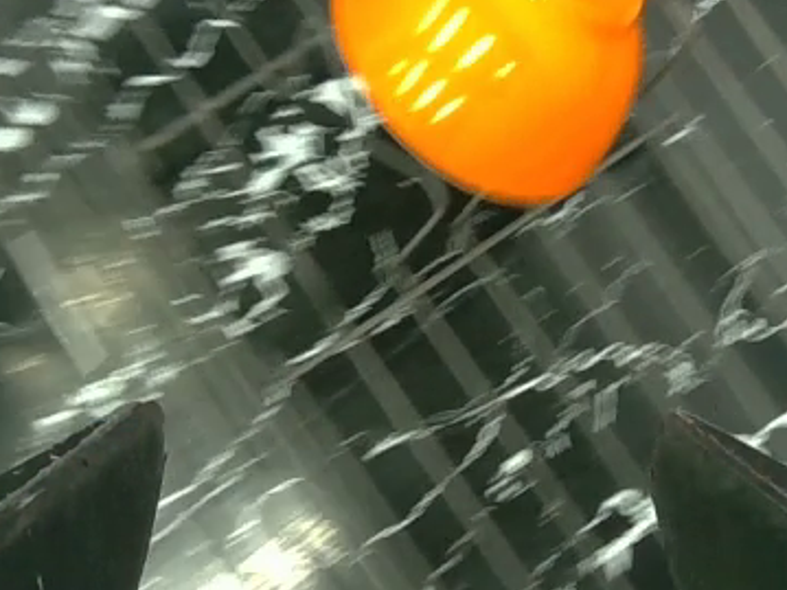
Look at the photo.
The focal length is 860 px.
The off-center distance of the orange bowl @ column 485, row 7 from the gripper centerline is 2.6 centimetres to the right.
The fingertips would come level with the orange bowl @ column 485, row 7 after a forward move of 16.3 centimetres.
